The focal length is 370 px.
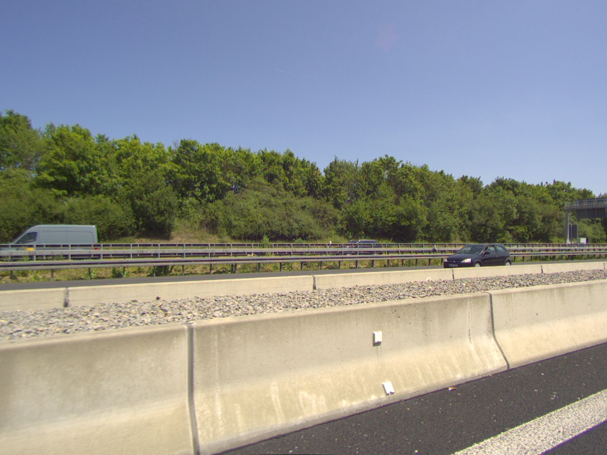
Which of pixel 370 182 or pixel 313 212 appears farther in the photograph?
pixel 370 182

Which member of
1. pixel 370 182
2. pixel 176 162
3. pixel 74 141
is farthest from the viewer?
pixel 370 182

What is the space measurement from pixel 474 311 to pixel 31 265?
53.0 feet

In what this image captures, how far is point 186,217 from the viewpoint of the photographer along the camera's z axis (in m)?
41.1

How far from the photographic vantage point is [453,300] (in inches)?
161

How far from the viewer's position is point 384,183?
54.8 m

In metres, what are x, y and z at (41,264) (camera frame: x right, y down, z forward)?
(-10.38, 1.43, 14.61)

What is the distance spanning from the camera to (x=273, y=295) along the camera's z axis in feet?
16.8

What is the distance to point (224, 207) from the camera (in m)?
42.6

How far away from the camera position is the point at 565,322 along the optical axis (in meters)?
5.19

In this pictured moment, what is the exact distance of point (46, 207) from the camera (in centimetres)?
3190

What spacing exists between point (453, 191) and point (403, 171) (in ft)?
31.1

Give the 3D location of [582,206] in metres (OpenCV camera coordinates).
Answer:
(51.95, -3.75, 70.64)

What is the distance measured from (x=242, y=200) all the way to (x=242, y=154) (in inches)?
348

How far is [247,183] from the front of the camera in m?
47.0

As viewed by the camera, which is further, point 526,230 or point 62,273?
point 526,230

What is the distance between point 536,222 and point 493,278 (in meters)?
78.3

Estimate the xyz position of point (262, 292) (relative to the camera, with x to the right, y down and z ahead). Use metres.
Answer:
(-0.59, 0.90, 5.35)

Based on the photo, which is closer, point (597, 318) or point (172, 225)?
point (597, 318)

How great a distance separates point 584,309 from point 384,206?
47110 mm

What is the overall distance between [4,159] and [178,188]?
15775 millimetres

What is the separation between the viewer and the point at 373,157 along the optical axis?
57.6m

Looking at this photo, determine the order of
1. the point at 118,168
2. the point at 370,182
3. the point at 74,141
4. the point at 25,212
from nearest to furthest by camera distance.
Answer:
1. the point at 25,212
2. the point at 74,141
3. the point at 118,168
4. the point at 370,182
